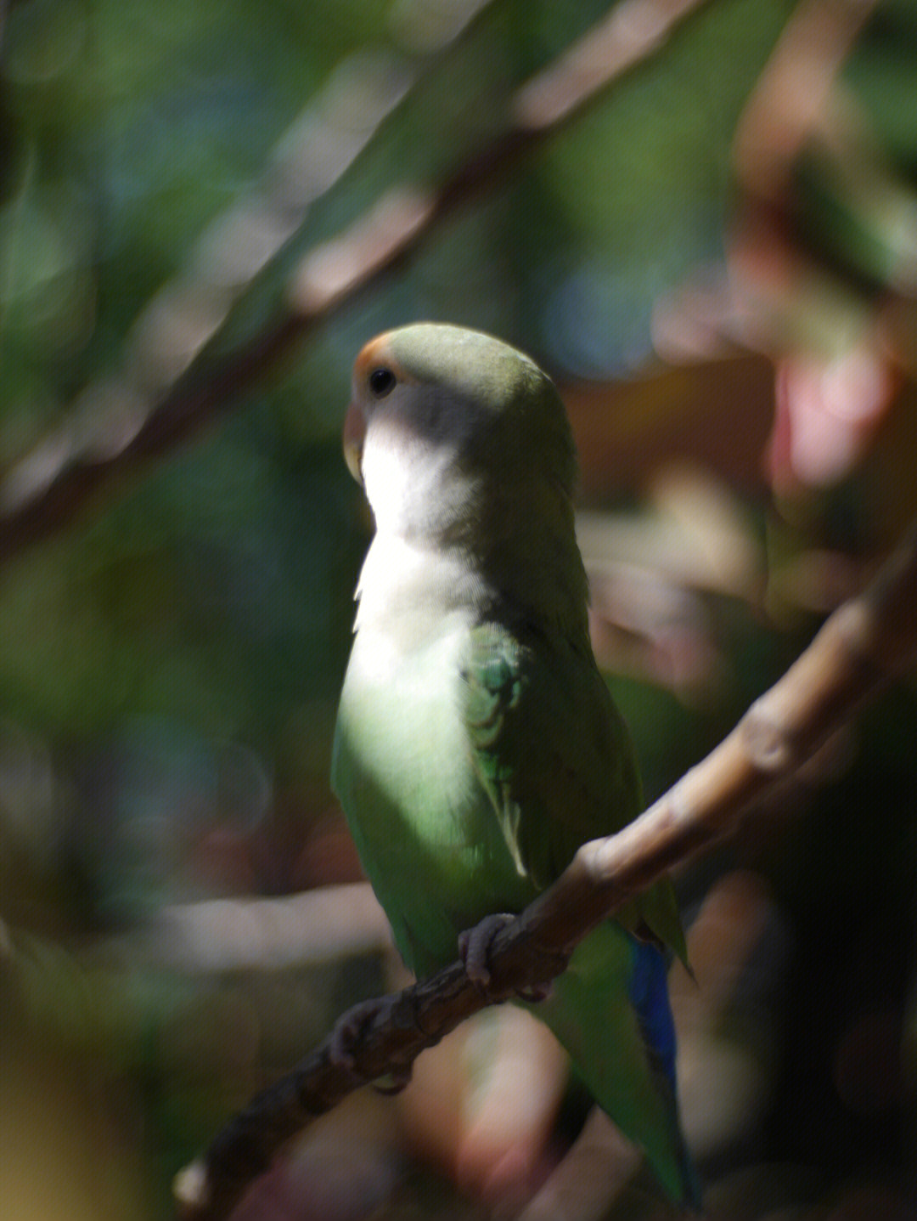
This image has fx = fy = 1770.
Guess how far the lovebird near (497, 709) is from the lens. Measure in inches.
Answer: 11.1 inches
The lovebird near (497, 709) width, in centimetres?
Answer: 4.6 centimetres
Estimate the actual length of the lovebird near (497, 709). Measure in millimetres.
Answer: 155 millimetres
